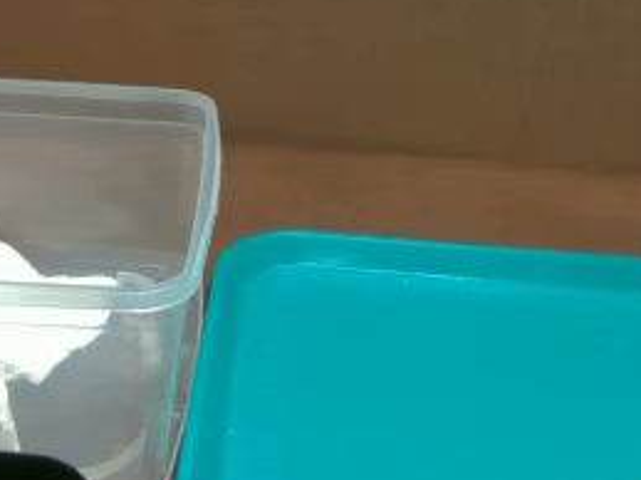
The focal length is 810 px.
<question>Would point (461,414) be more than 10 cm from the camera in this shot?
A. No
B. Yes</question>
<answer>B.</answer>
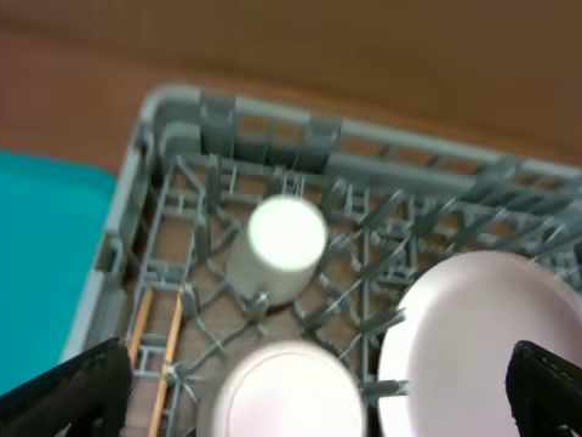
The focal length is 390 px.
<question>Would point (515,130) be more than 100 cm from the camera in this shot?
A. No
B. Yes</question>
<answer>A.</answer>
